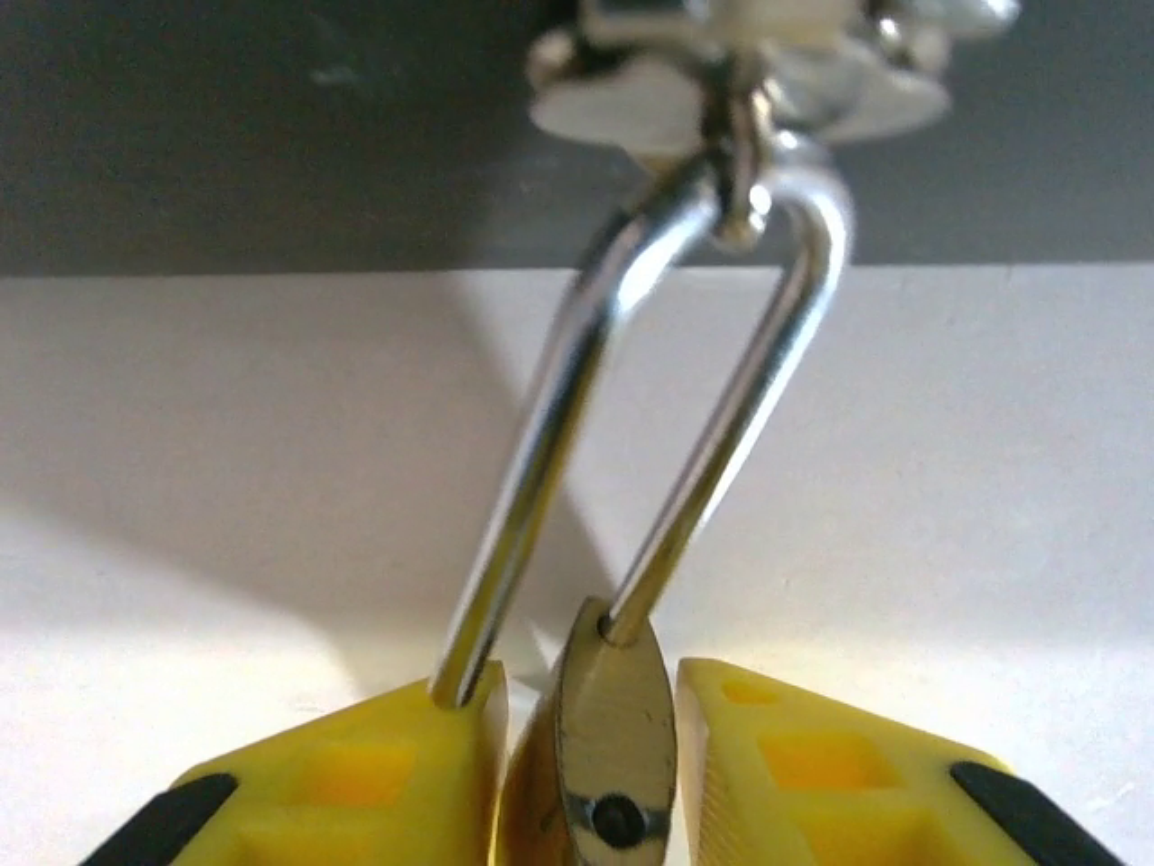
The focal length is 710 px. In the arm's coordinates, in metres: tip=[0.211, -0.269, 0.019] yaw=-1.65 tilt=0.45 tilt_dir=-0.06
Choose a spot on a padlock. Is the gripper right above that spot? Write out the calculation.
Padlock: pixel (613, 749)
Going straight down, the gripper lands at: (589, 696)
Gap right in the picture ≈ 0.003 m
Gap up in the picture ≈ 0.002 m
Picture right, in the arm's axes = (cos(yaw), sin(yaw)) = (cos(-1.65), sin(-1.65)) = (-0.079, -0.997)
Picture up, in the arm's axes = (-sin(yaw), cos(yaw)) = (0.997, -0.079)
Move = gap right × picture right + gap up × picture up = 0.003 × (-0.079, -0.997) + 0.002 × (0.997, -0.079) = (0.002, -0.003) m
New position = tip + move = (0.211, -0.269) + (0.002, -0.003) = (0.213, -0.272) m
Length of the move = √(0.002² + (-0.003)²) = 0.004 m
Lined up (within 0.02 m)? 0.004 < 0.02, so yes
